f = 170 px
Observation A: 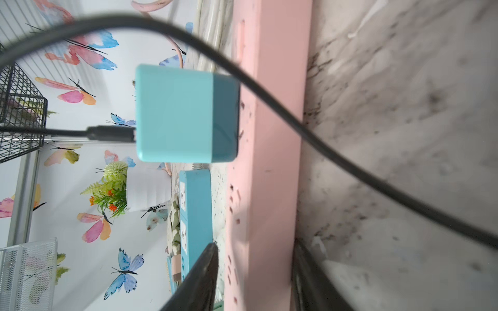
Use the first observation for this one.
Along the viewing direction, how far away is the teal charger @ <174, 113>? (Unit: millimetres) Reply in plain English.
I'd say 73 mm.
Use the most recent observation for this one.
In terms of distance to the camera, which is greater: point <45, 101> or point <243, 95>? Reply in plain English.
It would be point <45, 101>.
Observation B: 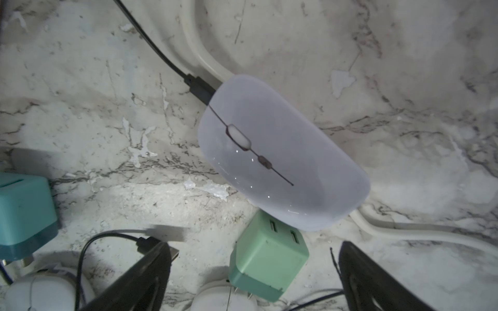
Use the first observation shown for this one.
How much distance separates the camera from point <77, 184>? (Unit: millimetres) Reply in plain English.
That's 611 mm.
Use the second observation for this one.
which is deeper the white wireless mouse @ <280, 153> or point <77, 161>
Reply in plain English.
I think point <77, 161>.
